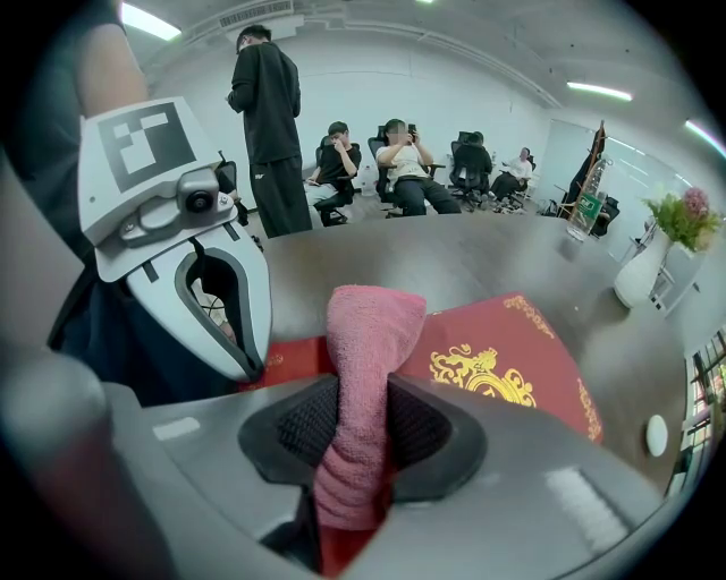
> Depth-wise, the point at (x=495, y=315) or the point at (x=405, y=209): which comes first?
The point at (x=495, y=315)
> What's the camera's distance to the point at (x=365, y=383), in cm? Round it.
10 cm
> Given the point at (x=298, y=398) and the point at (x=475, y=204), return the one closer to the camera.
The point at (x=298, y=398)
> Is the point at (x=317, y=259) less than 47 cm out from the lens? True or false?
True
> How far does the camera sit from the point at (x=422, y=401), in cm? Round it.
7 cm
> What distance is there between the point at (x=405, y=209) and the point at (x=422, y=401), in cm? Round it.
143 cm
